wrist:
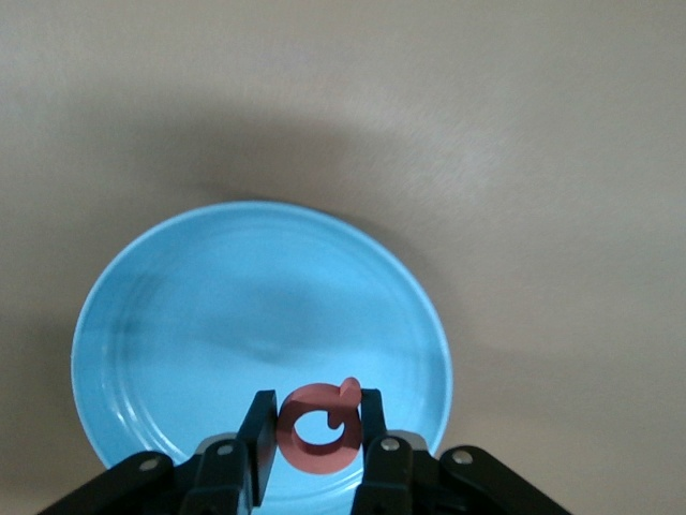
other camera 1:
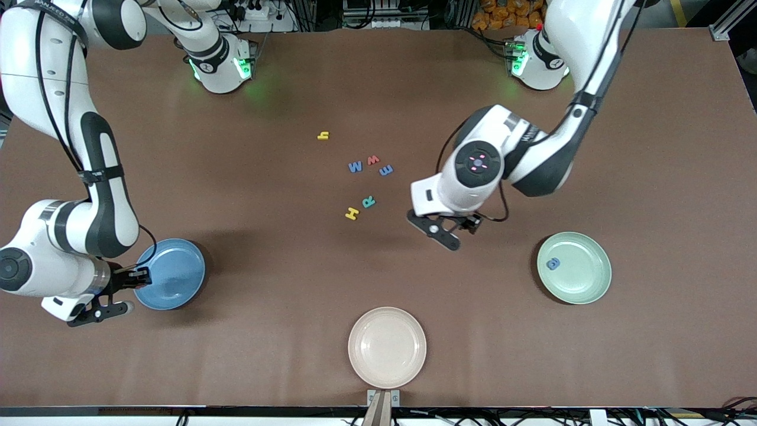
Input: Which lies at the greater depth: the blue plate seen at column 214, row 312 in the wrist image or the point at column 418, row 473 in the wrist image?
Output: the blue plate seen at column 214, row 312 in the wrist image
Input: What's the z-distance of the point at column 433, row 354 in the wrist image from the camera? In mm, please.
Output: 215 millimeters
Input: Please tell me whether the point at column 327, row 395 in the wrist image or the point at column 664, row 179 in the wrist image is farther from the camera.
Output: the point at column 664, row 179 in the wrist image
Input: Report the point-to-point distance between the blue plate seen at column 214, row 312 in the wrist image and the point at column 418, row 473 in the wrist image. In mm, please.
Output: 150 millimeters
